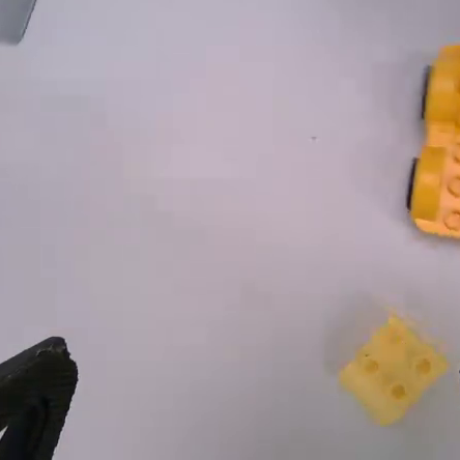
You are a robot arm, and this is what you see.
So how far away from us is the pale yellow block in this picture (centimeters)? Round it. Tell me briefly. Close to 19 cm.
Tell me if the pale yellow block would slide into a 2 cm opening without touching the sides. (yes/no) No
